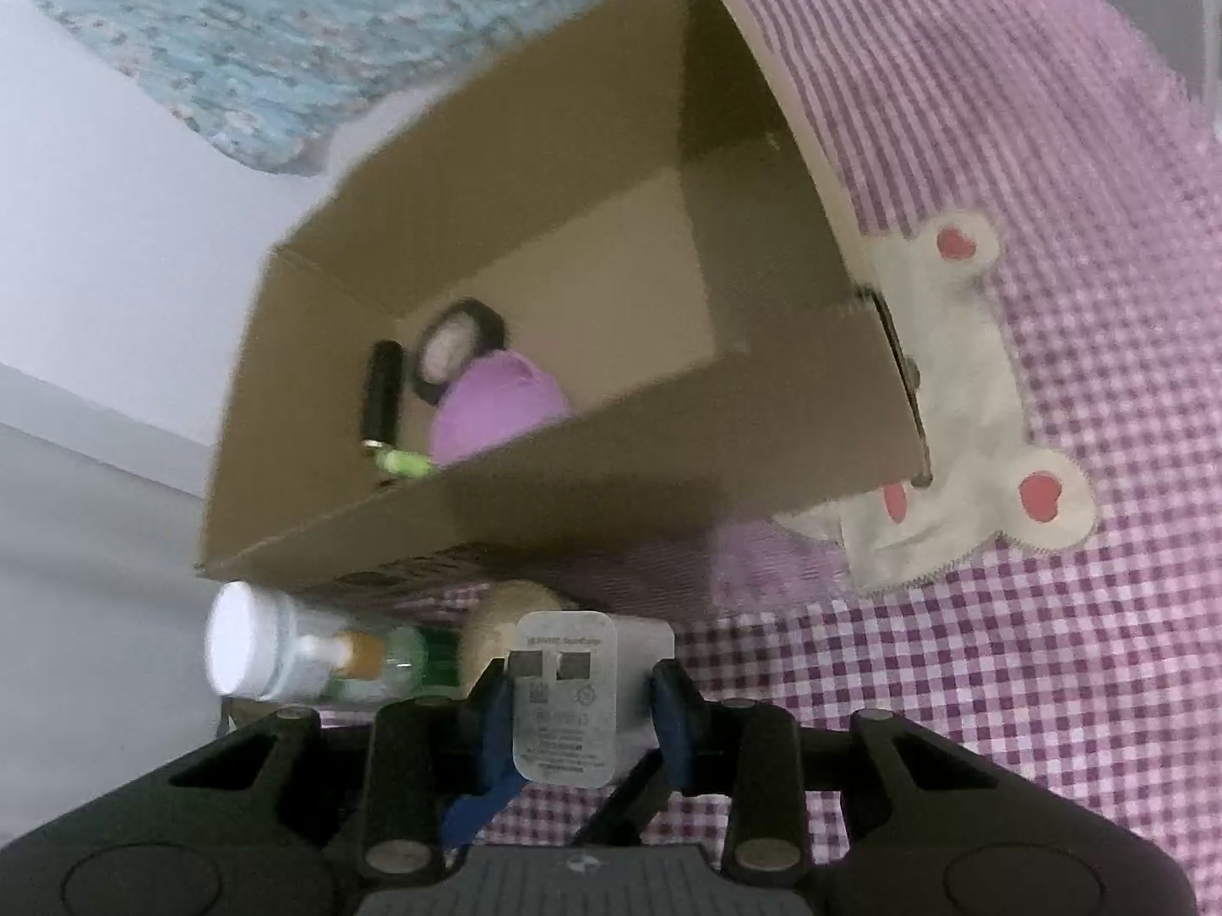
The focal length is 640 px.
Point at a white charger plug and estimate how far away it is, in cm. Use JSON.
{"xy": [564, 700], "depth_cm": 12.6}
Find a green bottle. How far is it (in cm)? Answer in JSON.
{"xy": [421, 662], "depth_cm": 24.9}
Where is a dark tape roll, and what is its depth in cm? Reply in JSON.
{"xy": [455, 345], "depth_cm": 34.2}
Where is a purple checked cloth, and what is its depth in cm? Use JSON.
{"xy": [1055, 708], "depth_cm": 15.3}
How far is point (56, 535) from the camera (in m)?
0.81
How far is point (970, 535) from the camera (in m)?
0.18
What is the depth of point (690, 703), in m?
0.10
